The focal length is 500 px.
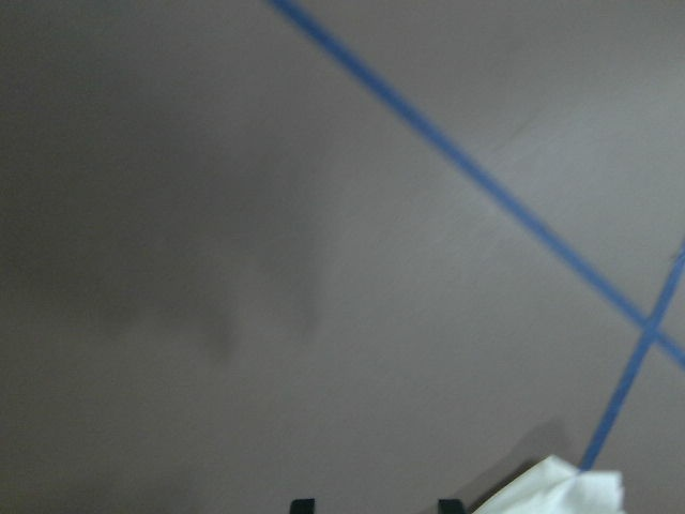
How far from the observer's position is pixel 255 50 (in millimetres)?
243

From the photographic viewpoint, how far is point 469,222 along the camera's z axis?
0.273 m

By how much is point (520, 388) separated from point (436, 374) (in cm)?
5.3

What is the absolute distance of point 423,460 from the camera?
0.249m

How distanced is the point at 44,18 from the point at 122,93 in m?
0.044

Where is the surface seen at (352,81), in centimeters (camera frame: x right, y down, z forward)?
(0.5, -9.2, 25.8)

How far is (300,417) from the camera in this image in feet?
0.766

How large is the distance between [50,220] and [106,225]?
0.84 inches

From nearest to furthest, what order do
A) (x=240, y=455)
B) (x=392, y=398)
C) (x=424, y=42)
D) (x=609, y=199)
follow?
(x=240, y=455) < (x=392, y=398) < (x=424, y=42) < (x=609, y=199)

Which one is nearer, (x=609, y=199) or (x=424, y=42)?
(x=424, y=42)

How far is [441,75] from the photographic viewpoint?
0.277 m

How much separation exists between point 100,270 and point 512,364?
0.696 ft

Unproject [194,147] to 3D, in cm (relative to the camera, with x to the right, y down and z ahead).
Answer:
(-6.9, -5.2, 23.0)

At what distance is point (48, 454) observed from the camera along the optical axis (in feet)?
0.657

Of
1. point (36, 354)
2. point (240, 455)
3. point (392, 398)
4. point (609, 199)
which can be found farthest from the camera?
point (609, 199)

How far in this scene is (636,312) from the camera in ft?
1.017

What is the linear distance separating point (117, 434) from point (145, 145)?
0.126 meters

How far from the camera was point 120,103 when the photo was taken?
0.221m

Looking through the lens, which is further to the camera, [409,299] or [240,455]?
[409,299]

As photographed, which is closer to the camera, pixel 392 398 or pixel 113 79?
pixel 113 79

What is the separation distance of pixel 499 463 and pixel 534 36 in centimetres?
24.8

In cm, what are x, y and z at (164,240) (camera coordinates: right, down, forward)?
(-8.0, -0.9, 22.2)

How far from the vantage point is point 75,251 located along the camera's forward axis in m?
0.210
